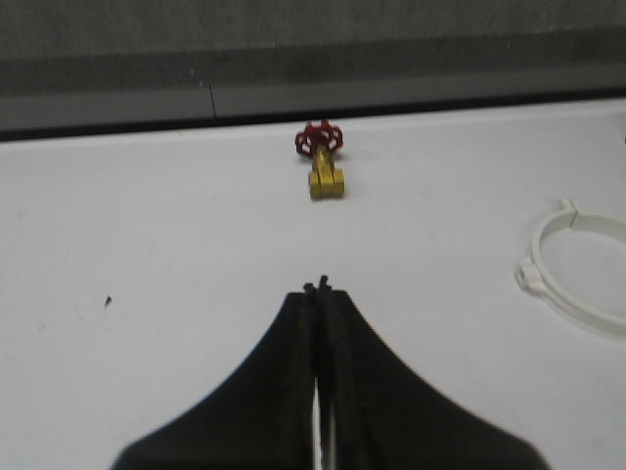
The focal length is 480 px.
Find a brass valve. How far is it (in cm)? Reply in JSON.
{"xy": [318, 142], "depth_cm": 50.3}
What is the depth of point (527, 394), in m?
0.340
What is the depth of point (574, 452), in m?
0.311
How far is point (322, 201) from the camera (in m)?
0.483
